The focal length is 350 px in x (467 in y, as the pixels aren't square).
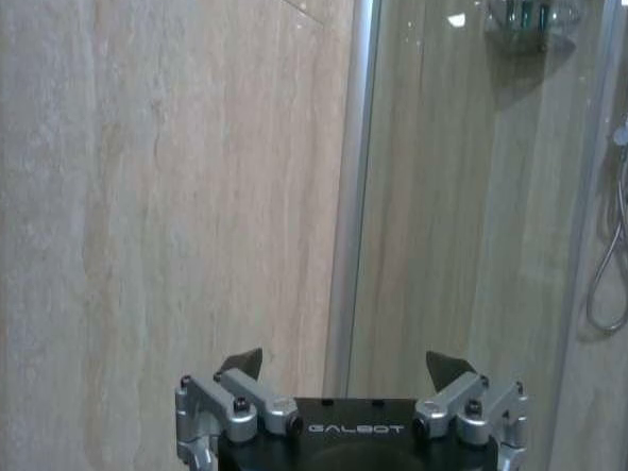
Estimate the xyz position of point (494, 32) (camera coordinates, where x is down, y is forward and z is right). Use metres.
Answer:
(-0.236, 0.532, 0.280)

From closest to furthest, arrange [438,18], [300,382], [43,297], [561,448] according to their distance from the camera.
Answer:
[43,297], [561,448], [438,18], [300,382]

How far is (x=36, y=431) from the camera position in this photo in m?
0.401

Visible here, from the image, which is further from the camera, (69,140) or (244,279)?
(244,279)

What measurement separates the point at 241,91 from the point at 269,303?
26.1 centimetres

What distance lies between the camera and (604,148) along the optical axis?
1.421ft

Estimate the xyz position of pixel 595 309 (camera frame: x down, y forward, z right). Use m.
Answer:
(0.074, 0.441, 0.371)

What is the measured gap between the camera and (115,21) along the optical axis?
0.408 m

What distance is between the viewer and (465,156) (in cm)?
55.5

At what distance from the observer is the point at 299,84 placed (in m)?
0.595

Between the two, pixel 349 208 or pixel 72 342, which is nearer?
pixel 72 342

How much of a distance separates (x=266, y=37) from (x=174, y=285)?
0.309 meters

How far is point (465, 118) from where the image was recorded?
557 millimetres

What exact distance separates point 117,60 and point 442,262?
1.661 ft

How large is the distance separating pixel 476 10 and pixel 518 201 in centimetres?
24.1

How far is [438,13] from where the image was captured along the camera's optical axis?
1.944ft

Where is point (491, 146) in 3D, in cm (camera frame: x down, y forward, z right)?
(-10.4, 53.0, 27.5)

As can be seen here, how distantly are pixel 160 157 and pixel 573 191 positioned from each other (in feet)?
1.794

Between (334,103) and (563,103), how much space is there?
0.364m

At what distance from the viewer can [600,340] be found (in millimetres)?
439

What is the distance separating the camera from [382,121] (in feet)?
2.147

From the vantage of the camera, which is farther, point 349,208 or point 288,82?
point 349,208

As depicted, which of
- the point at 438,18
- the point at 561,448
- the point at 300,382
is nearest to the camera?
the point at 561,448
